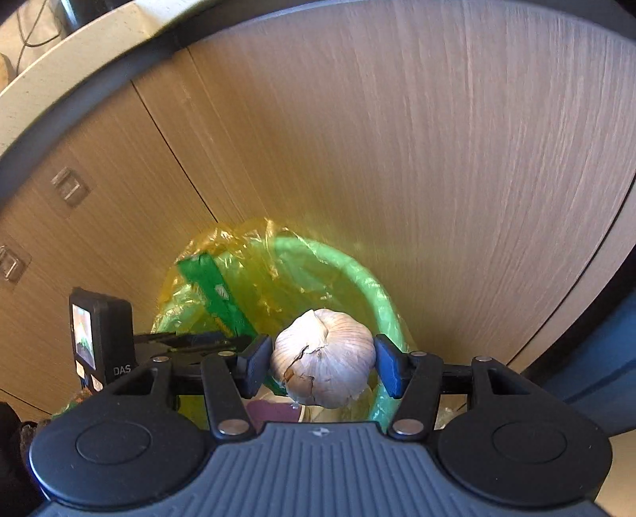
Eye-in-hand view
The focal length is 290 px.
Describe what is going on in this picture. A black gripper with blue fingertips holds a head of garlic above a green-rimmed bin with a yellow liner, beside curved wood-grain panels.
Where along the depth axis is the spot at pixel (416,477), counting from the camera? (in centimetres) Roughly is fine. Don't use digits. Four centimetres
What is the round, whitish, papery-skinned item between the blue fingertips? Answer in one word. Garlic
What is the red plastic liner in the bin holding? The liner is yellow rather than red, and it has some rubbish in it, including a green wrapper.
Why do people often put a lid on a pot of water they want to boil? The lid traps heat, so the water boils faster.
